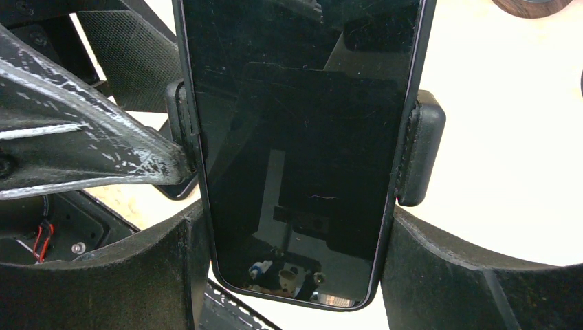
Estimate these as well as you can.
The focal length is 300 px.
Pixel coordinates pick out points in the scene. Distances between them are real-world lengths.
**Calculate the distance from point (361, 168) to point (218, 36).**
6.1 cm.

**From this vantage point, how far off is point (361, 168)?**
10.0 cm.

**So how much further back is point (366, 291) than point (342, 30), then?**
3.9 cm.

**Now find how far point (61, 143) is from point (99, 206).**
30.6 cm.

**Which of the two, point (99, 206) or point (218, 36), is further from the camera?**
Point (99, 206).

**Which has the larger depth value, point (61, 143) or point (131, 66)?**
Point (131, 66).

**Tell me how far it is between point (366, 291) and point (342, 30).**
9.8 cm.

